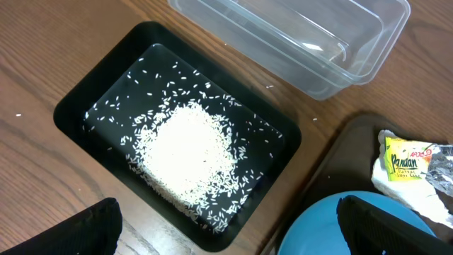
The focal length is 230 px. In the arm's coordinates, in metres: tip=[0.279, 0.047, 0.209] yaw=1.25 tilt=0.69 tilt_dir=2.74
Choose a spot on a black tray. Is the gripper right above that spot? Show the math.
Black tray: pixel (150, 42)
Spot straight below the gripper: (216, 191)
Error right in the picture ≈ -0.103 m
Error up in the picture ≈ 0.212 m
Picture right, in the arm's axes = (cos(yaw), sin(yaw)) = (cos(1.25), sin(1.25)) = (0.315, 0.949)
Picture up, in the arm's axes = (-sin(yaw), cos(yaw)) = (-0.949, 0.315)
Move = error right × picture right + error up × picture up = -0.103 × (0.315, 0.949) + 0.212 × (-0.949, 0.315) = (-0.234, -0.031) m
New position = tip + move = (0.279, 0.047) + (-0.234, -0.031) = (0.045, 0.016) m
Distance to move = √((-0.234)² + (-0.031)²) = 0.236 m
Lined up (within 0.02 m)? 0.236 ≥ 0.02, so no
